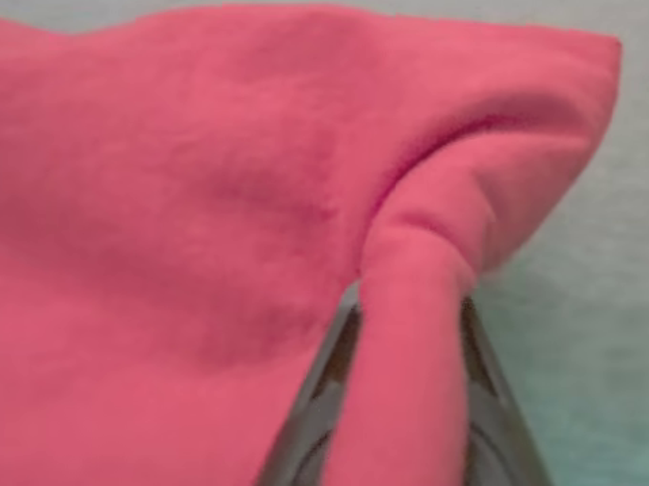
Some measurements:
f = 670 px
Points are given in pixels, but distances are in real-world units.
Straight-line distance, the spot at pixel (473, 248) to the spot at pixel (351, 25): 1.9 inches.
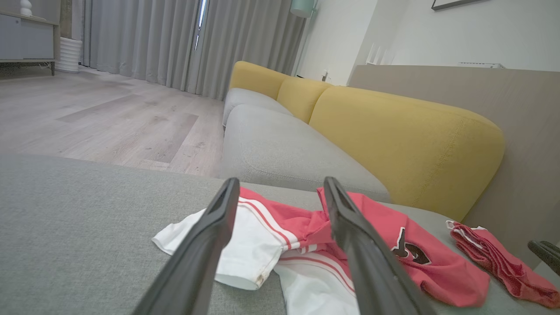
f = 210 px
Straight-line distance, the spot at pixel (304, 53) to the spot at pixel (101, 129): 107.5 inches.
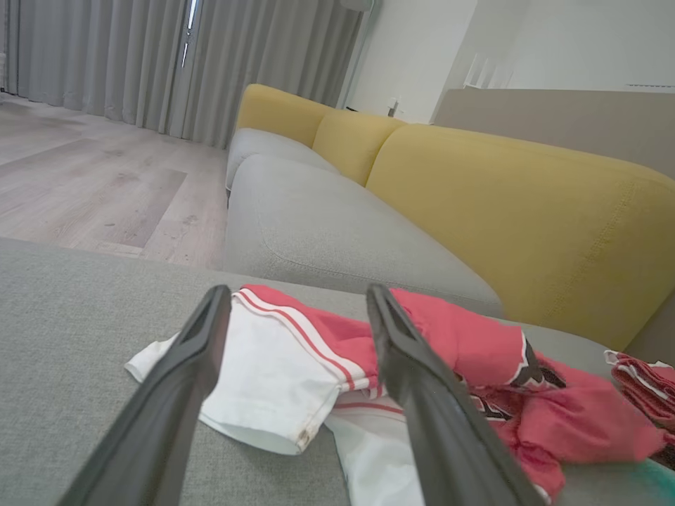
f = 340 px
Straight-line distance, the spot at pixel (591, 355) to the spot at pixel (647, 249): 12.6 inches.
